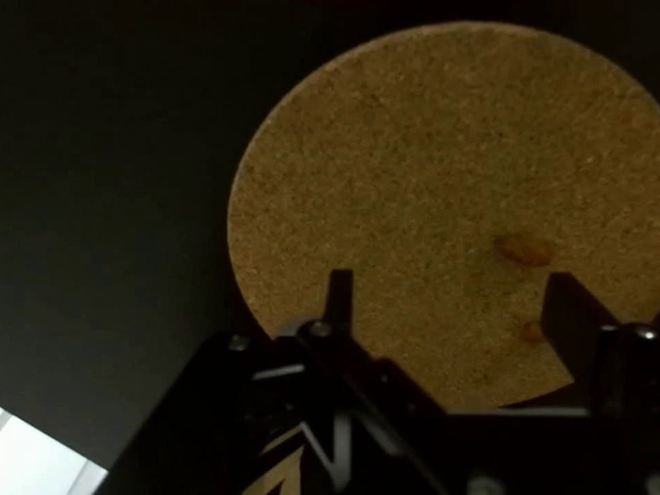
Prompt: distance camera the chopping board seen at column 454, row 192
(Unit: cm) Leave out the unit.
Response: 18.1

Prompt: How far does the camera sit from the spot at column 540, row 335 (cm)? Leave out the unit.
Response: 20.8

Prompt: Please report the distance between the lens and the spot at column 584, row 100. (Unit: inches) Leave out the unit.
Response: 6.2

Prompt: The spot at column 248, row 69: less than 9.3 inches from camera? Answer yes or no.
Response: Yes

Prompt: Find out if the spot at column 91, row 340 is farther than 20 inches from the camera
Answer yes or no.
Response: No

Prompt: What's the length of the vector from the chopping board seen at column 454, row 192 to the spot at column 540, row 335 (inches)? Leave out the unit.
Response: 3.0

